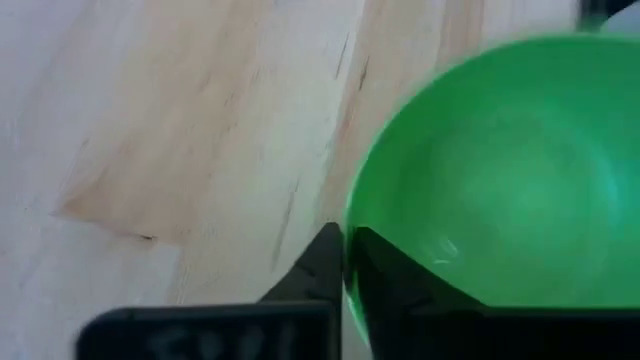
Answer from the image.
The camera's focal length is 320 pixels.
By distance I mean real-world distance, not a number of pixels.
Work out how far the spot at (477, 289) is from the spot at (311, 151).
3.5 inches
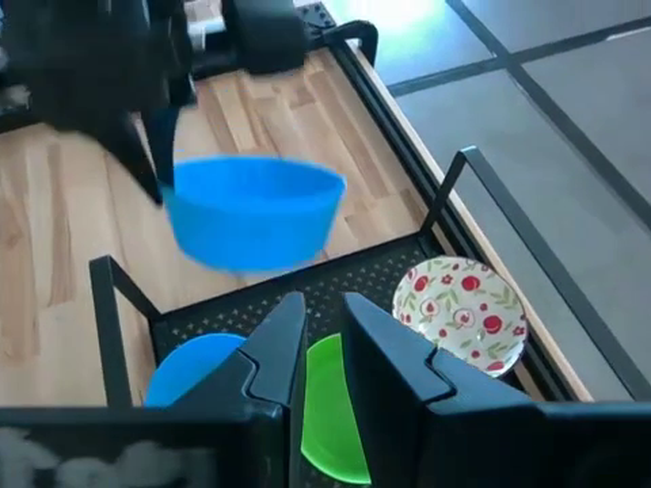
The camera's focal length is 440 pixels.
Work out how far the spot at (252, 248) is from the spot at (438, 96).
68.9 inches
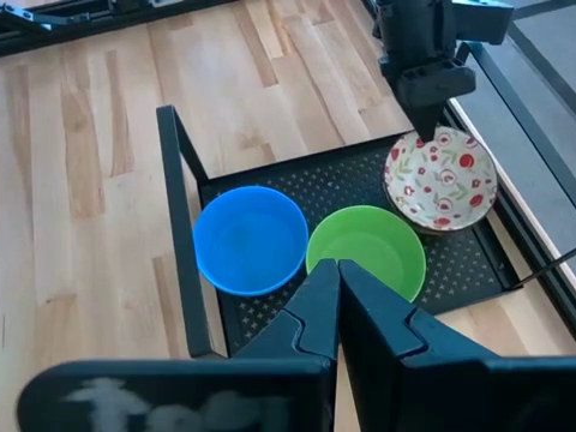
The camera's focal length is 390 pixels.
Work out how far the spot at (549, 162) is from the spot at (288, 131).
12.4 inches
